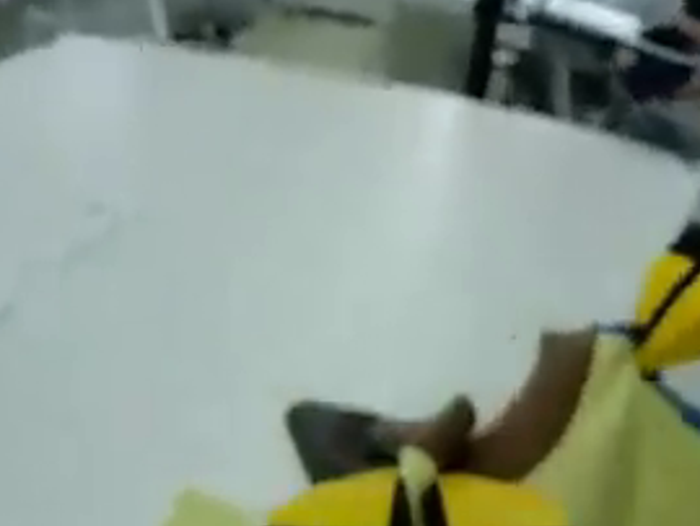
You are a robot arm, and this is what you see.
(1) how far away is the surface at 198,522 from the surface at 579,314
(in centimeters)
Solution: 29.8 centimeters
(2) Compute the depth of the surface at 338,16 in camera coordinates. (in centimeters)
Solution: 474.1 centimeters
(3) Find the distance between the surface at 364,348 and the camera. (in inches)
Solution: 13.6 inches
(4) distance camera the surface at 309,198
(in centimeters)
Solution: 49.6 centimeters
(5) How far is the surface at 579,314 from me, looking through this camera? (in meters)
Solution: 0.384 meters
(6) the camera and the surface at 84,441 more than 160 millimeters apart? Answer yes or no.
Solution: yes
